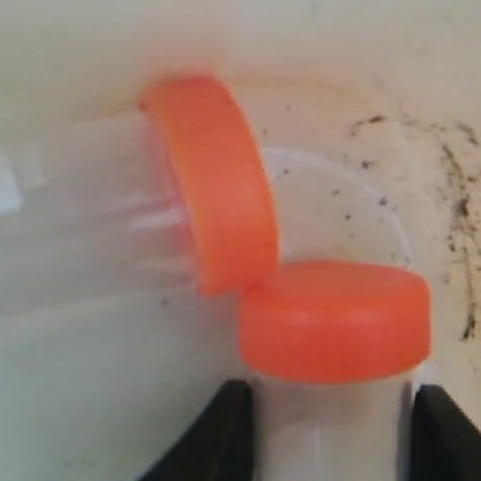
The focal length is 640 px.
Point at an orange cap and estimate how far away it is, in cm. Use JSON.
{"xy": [199, 119], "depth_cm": 9.5}
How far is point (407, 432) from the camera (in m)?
0.110
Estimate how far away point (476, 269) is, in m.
0.134
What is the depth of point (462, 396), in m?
0.141
